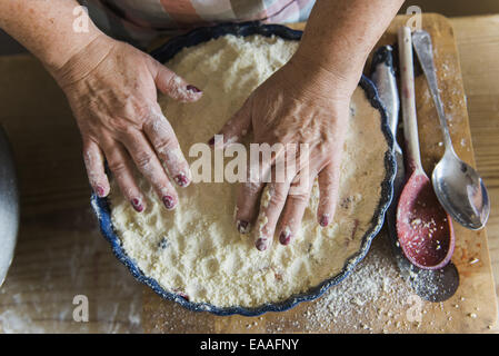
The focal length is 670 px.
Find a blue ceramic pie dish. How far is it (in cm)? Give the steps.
Pixel: (296, 298)
Endpoints: (236, 312), (278, 25)
Size in the image = sqrt((278 - 236)^2 + (312 - 25)^2) = 290 px
Actual size: about 27.9 cm
Distance from the camera = focal length * actual size / size in the image = 670 * 27.9 / 290 = 64.5 cm
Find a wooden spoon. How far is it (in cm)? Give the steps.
Pixel: (419, 189)
Endpoints: (401, 29), (428, 267)
Size in the image = sqrt((428 - 401)^2 + (267 - 29)^2) = 240 px
Actual size: about 23.9 cm
Distance from the camera = focal length * actual size / size in the image = 670 * 23.9 / 240 = 66.7 cm
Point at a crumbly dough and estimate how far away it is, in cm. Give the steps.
Pixel: (209, 209)
Endpoints: (218, 305), (285, 40)
Size in the image = sqrt((285 - 218)^2 + (305 - 40)^2) = 273 px
Actual size: about 25.7 cm
Distance from the camera = focal length * actual size / size in the image = 670 * 25.7 / 273 = 63.1 cm
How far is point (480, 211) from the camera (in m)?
0.667
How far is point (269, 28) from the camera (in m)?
0.666
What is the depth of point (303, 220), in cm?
62.5
